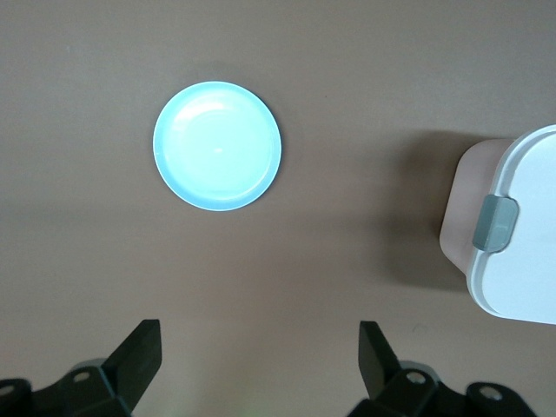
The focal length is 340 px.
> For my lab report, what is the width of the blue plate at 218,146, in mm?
Maybe 187 mm.
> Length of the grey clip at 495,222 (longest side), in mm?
67 mm.
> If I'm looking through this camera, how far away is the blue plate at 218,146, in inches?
It's about 19.6 in away.
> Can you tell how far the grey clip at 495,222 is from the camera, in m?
Maybe 0.377 m.
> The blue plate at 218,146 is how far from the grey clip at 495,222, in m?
I get 0.372 m.
